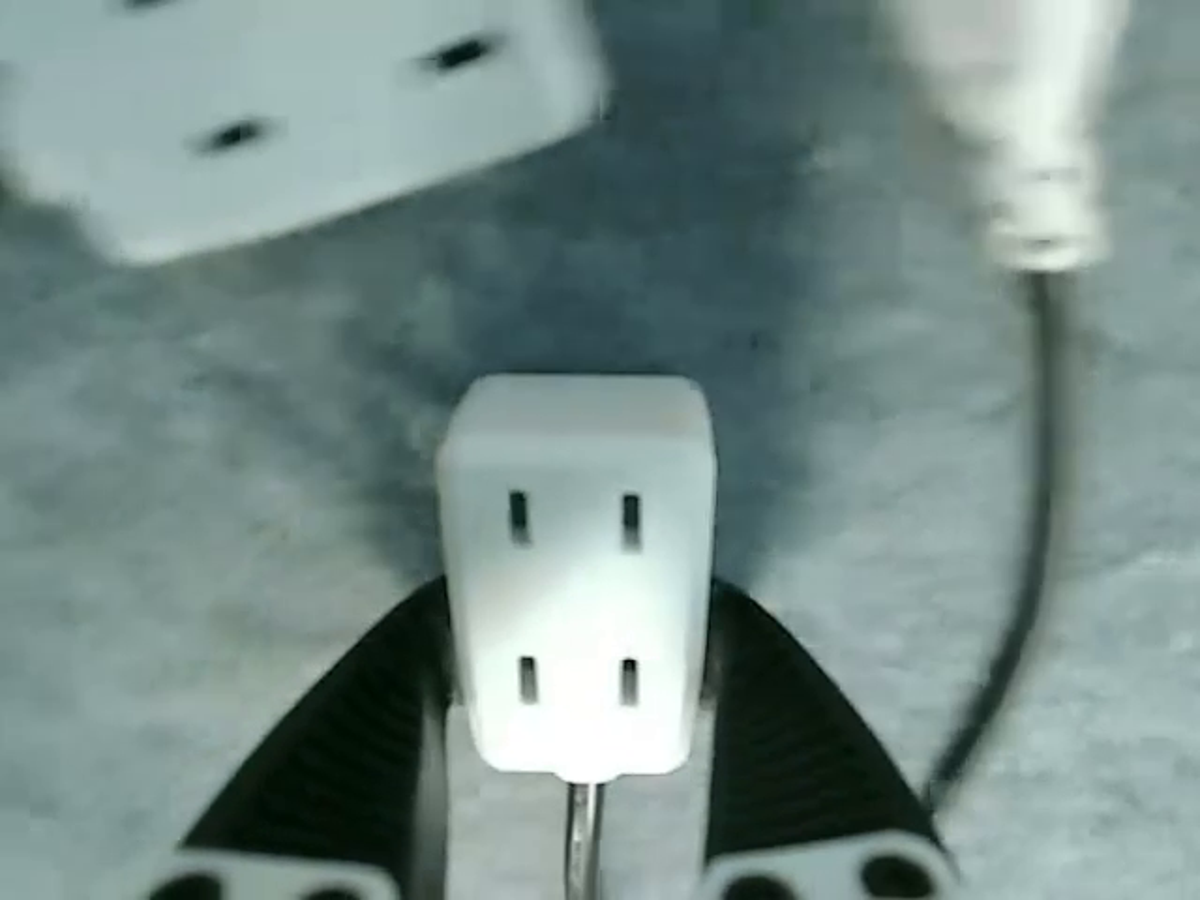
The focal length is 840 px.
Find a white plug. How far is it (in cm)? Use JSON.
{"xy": [576, 479], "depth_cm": 9.2}
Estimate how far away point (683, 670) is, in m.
0.104
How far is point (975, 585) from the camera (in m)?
0.126
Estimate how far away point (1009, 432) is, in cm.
11.5
